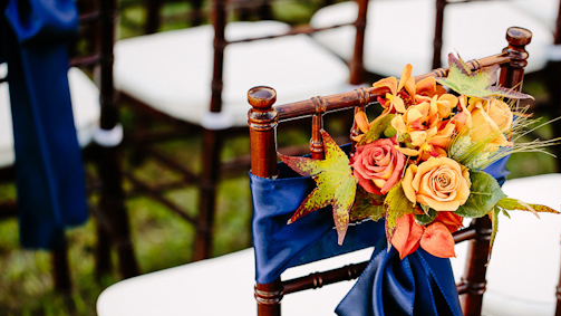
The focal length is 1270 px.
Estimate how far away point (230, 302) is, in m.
1.92
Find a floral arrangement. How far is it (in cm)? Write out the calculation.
Position in the image: (424, 160)
Edges: (290, 220), (529, 97)
Apparent size = √((529 − 290)² + (220 − 97)²) = 269 px
Actual size ≈ 32.3 cm
Depth = focal length × actual size / apparent size = 1270 × 32.3 / 269 = 152.5 cm
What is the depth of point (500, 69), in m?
1.66
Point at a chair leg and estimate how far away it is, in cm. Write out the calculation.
Position in the image: (208, 194)
Edges: (201, 259), (213, 131)
Apparent size = √((213 − 201)² + (259 − 131)²) = 129 px
Actual size ≈ 26.6 cm
Depth = focal length × actual size / apparent size = 1270 × 26.6 / 129 = 261.9 cm
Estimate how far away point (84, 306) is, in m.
2.79
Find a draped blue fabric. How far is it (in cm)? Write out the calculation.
Position in the image: (299, 232)
Edges: (253, 213), (374, 245)
Apparent size = √((374 − 253)² + (245 − 213)²) = 125 px
Actual size ≈ 15.4 cm
Depth = focal length × actual size / apparent size = 1270 × 15.4 / 125 = 156.5 cm
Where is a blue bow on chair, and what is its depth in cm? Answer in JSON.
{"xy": [385, 308], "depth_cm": 162.6}
